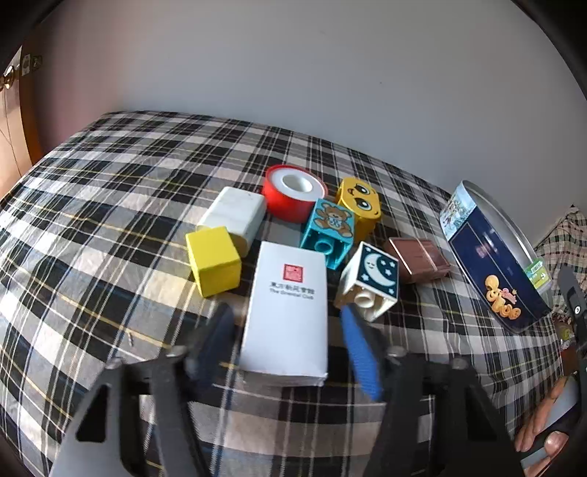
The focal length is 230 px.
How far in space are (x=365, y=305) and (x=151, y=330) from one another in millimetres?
128

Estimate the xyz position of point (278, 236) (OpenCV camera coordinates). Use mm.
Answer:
(-7, -11, 171)

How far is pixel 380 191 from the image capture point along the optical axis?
0.894 ft

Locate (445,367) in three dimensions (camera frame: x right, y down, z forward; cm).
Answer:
(6.0, 4.4, 6.1)

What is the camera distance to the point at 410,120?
0.970 ft

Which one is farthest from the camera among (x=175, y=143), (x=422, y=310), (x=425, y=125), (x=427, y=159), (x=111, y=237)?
(x=427, y=159)

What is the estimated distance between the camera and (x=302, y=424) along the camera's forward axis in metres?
0.091

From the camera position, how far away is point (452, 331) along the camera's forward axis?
0.492 feet

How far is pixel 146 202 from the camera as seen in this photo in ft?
0.531

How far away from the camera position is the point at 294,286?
0.372ft

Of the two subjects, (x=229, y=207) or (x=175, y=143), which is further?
(x=175, y=143)

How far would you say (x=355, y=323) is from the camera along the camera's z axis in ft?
0.314

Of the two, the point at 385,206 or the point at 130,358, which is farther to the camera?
the point at 385,206

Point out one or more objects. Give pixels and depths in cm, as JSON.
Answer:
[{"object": "red seal", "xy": [293, 273], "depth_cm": 11.8}, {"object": "red tape roll", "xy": [294, 192], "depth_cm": 17.2}, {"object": "yellow cube", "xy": [213, 261], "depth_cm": 11.1}, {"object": "moon-printed block", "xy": [371, 281], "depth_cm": 12.2}]

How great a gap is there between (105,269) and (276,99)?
0.333 meters

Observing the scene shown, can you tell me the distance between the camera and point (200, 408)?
0.085 meters

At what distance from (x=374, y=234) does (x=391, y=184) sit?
142 millimetres

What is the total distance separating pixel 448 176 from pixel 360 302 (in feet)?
1.336
